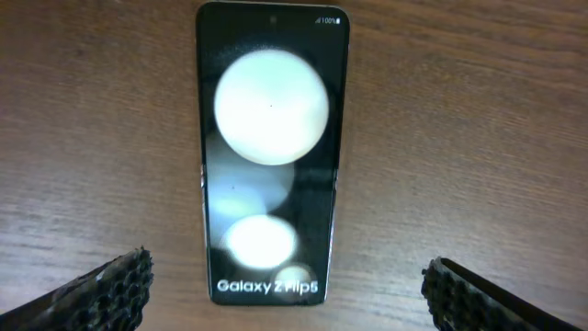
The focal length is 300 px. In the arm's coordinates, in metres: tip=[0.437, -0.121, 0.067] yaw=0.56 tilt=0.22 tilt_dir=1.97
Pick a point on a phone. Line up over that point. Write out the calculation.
Phone: pixel (272, 46)
Spot straight below the gripper: (288, 198)
Gap right in the picture ≈ -0.008 m
Gap up in the picture ≈ 0.077 m
Picture right, in the arm's axes = (cos(yaw), sin(yaw)) = (cos(0.56), sin(0.56)) = (0.847, 0.531)
Picture up, in the arm's axes = (-sin(yaw), cos(yaw)) = (-0.531, 0.847)
Move = gap right × picture right + gap up × picture up = -0.008 × (0.847, 0.531) + 0.077 × (-0.531, 0.847) = (-0.048, 0.061) m
New position = tip + move = (0.437, -0.121) + (-0.048, 0.061) = (0.389, -0.060) m
Distance to move = √((-0.048)² + 0.061²) = 0.078 m
Lined up to begin with (within 0.02 m)? 0.078 ≥ 0.02, so no
